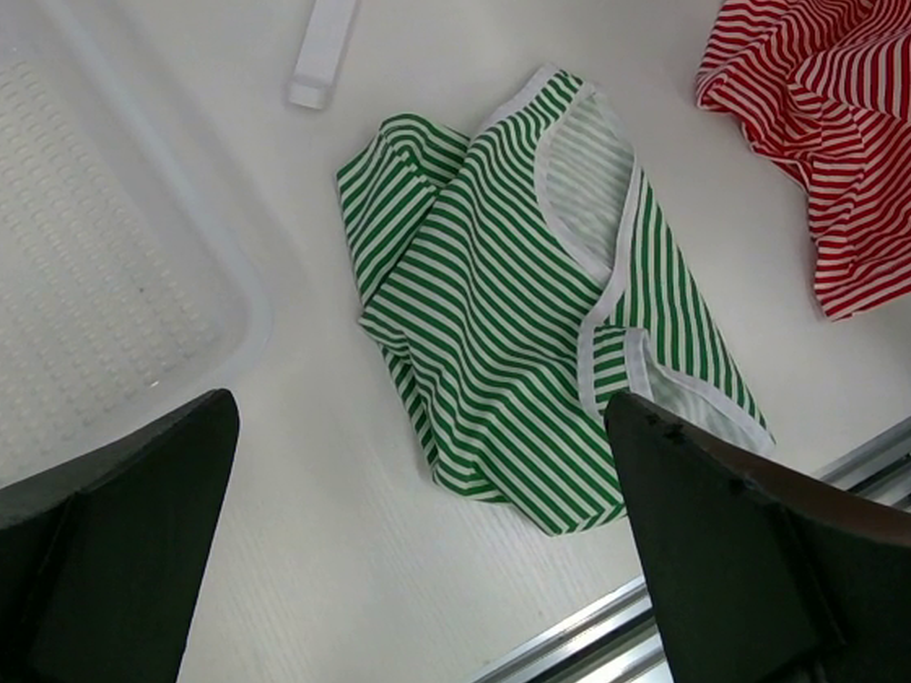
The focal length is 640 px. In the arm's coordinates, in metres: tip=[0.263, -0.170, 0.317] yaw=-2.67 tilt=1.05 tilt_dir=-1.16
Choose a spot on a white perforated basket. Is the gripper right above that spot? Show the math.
White perforated basket: at (43, 254)
Spot straight below the gripper: (381, 429)
Offset right in the image ≈ -0.240 m
Offset up in the image ≈ 0.117 m
Image right, in the arm's axes = (cos(yaw), sin(yaw)) = (cos(-2.67), sin(-2.67)) = (-0.891, -0.454)
Image up, in the arm's axes = (-sin(yaw), cos(yaw)) = (0.454, -0.891)
Move = offset right × image right + offset up × image up = -0.240 × (-0.891, -0.454) + 0.117 × (0.454, -0.891) = (0.267, 0.005) m
Target = tip + move = (0.263, -0.170) + (0.267, 0.005) = (0.530, -0.165) m
Length of the move = √(0.267² + 0.005²) = 0.267 m
Lined up (within 0.02 m)? 0.267 ≥ 0.02, so no
